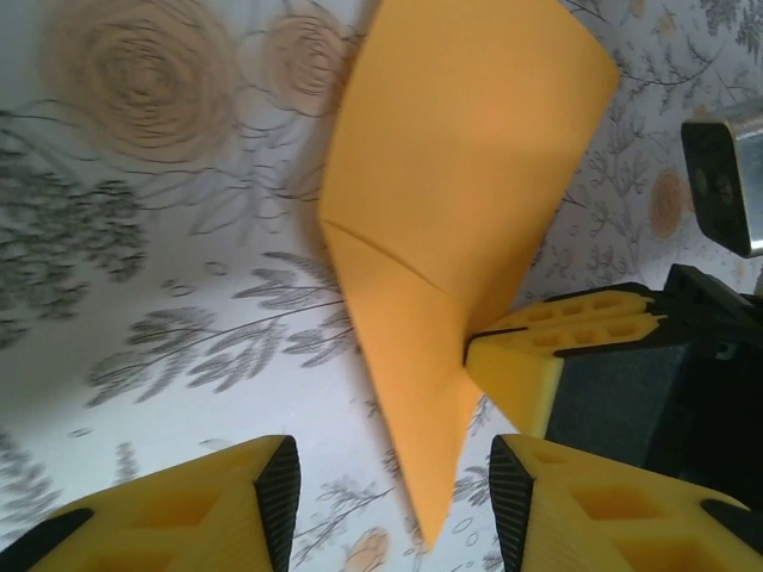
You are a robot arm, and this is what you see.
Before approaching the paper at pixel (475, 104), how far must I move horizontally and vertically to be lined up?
Right by 2.8 centimetres; up by 5.9 centimetres.
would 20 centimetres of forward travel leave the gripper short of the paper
No.
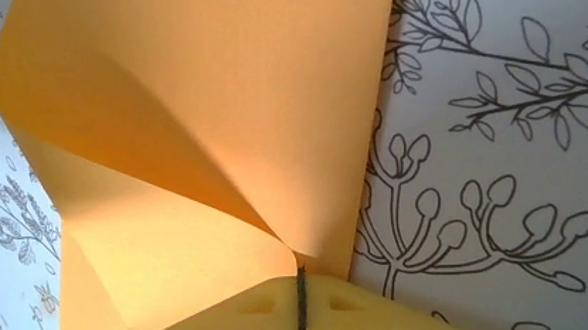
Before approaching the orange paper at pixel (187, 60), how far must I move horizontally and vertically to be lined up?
Left by 2.0 centimetres; up by 3.5 centimetres.
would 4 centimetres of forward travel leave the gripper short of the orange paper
No.
